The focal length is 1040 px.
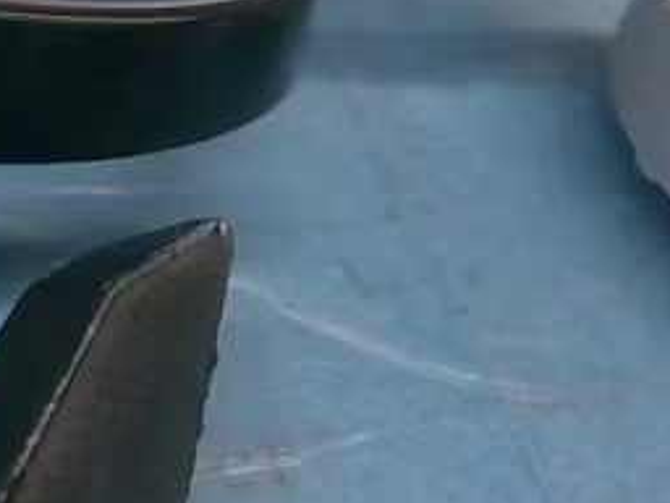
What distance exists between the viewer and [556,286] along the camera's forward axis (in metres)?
0.161

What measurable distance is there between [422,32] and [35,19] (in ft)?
0.336

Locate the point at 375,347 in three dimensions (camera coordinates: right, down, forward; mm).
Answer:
(6, 13, 141)

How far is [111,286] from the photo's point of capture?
0.083 m

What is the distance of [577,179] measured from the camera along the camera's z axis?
0.182 meters

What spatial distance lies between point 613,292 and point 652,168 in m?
0.021

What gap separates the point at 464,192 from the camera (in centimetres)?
16.9

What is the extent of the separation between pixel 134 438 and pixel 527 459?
0.069m

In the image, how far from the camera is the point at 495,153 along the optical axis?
179 millimetres

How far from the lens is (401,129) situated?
0.174 m

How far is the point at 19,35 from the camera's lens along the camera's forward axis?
0.107 m

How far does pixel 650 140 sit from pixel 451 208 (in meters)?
0.035

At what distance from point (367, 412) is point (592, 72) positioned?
0.107 metres

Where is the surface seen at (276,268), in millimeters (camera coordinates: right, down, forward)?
(-8, 2, 144)

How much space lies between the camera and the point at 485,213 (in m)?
0.167

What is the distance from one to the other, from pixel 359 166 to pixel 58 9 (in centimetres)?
6.6

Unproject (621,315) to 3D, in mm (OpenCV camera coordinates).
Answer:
(46, 10, 162)

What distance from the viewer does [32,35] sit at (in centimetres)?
10.8
